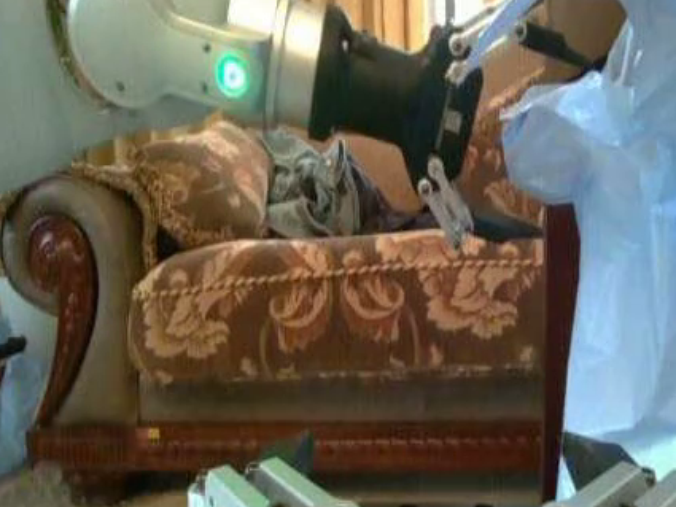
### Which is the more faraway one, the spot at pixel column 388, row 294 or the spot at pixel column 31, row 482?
the spot at pixel column 31, row 482

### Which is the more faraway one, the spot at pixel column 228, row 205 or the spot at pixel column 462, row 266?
the spot at pixel column 228, row 205

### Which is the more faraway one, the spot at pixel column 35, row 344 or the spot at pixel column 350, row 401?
the spot at pixel column 35, row 344

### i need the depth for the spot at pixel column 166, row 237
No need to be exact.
roughly 1.3 m

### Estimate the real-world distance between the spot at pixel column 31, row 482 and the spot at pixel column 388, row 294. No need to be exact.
roughly 1.1 m

